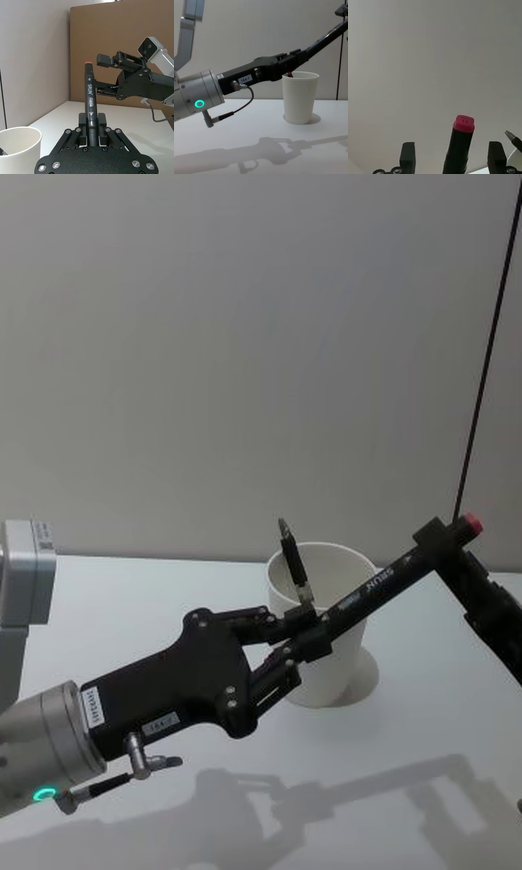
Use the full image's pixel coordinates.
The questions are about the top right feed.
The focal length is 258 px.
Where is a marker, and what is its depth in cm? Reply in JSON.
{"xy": [455, 156], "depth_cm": 15.9}
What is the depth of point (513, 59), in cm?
43.5
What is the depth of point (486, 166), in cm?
62.8
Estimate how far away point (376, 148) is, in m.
0.839
